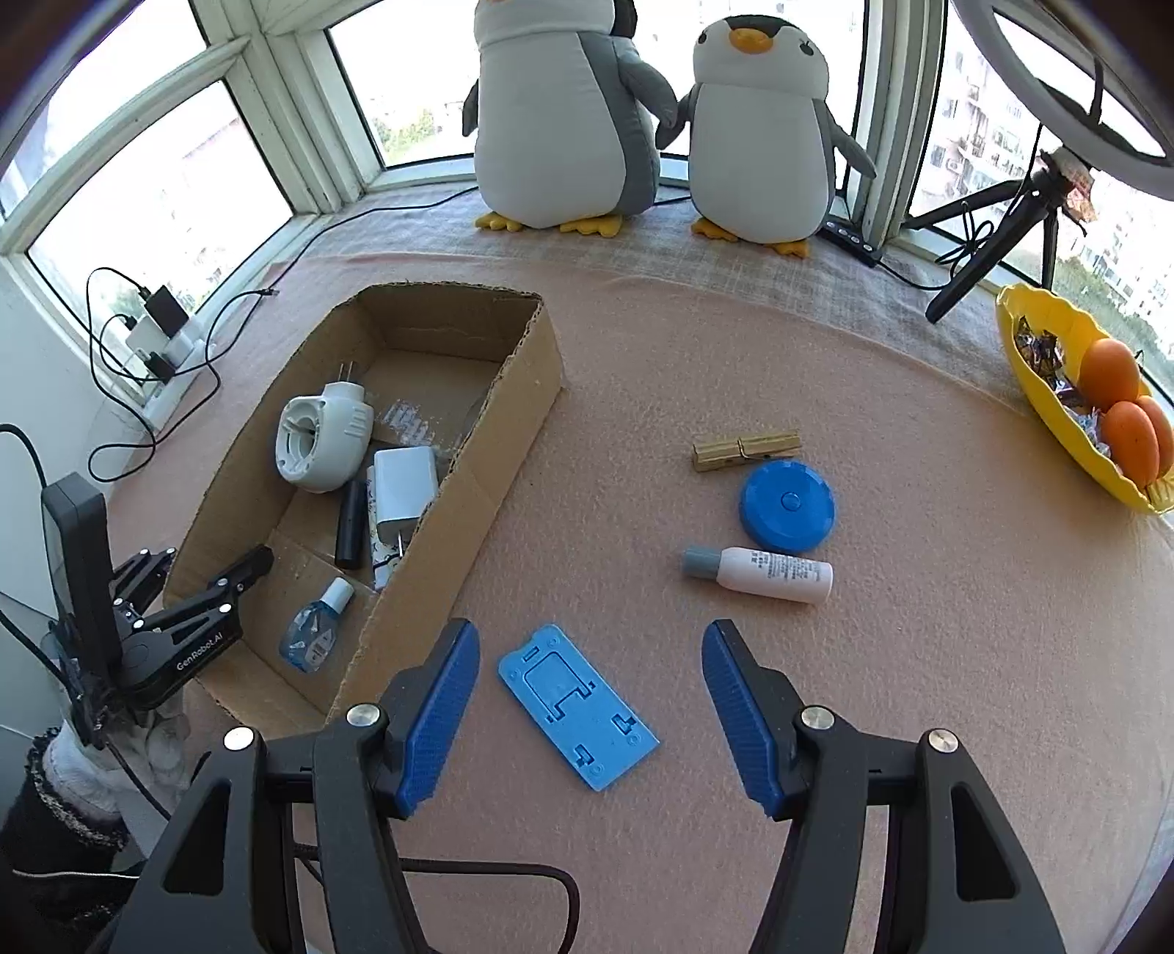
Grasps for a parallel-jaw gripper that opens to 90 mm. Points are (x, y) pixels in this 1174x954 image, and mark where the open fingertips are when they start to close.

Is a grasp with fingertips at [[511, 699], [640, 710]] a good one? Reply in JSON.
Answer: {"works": false, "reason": "slips"}

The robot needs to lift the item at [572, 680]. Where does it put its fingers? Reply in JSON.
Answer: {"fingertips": [[525, 744], [624, 663]]}

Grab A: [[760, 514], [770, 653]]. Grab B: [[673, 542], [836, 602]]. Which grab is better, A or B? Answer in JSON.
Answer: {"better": "B", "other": "blocked"}

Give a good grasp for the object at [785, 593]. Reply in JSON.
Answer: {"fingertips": [[670, 564], [833, 587]]}

